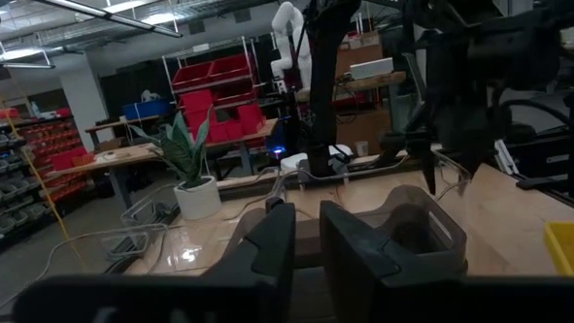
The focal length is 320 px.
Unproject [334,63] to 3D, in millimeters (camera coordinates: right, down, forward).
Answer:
(94, -195, 625)

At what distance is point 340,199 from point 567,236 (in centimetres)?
39.8

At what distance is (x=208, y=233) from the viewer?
641mm

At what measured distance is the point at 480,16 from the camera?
35.6 cm

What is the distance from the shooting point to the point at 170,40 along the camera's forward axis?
15.488 feet

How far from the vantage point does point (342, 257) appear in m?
0.08

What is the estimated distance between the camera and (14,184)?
3.57m

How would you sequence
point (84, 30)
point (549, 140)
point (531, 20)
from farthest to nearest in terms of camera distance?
point (84, 30) → point (549, 140) → point (531, 20)

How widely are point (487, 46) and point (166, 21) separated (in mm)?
5059

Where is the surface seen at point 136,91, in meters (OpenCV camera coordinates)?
(-2.314, -1.075, 4.793)

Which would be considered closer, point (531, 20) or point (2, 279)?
point (531, 20)

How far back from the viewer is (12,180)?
3.58 metres

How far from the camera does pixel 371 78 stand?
7.512ft

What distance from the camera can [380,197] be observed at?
643mm

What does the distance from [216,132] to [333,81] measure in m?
1.91

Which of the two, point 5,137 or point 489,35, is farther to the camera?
point 5,137

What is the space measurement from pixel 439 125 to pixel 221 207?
0.55 meters

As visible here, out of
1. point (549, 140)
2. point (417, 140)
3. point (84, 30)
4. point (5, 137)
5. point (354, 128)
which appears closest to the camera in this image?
point (417, 140)

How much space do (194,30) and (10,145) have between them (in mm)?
2783

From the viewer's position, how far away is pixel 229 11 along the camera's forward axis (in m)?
4.64

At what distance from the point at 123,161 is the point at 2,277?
1.46 metres

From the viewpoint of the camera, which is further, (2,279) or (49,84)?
(49,84)

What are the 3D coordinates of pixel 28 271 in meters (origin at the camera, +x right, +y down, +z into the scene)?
(-2.197, 0.934, 2.618)
